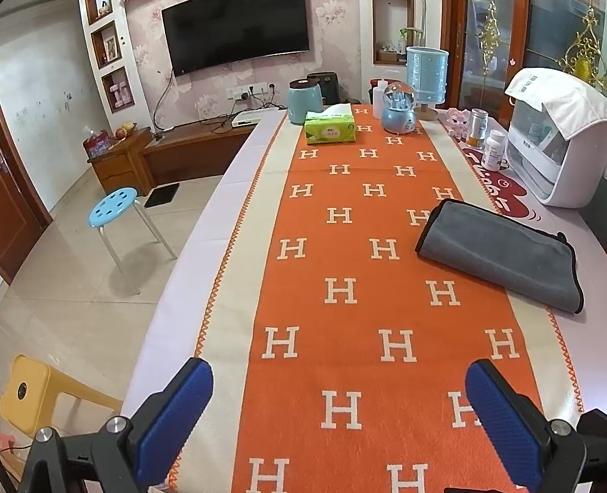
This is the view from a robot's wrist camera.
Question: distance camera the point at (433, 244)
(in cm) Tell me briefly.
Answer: Close to 43.1 cm.

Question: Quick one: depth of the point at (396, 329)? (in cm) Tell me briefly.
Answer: I'd estimate 37.0 cm.

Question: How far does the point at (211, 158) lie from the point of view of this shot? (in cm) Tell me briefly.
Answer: It's roughly 220.9 cm from the lens.

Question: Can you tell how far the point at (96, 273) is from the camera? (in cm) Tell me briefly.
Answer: Roughly 175.0 cm.

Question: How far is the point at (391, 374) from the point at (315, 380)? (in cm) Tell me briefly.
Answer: It comes to 9.2 cm.

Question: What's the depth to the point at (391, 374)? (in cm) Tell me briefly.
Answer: Estimated at 32.5 cm.

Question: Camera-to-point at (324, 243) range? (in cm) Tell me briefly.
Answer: Somewhere near 50.6 cm.

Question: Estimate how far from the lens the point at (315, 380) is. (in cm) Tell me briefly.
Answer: I'd estimate 33.3 cm.

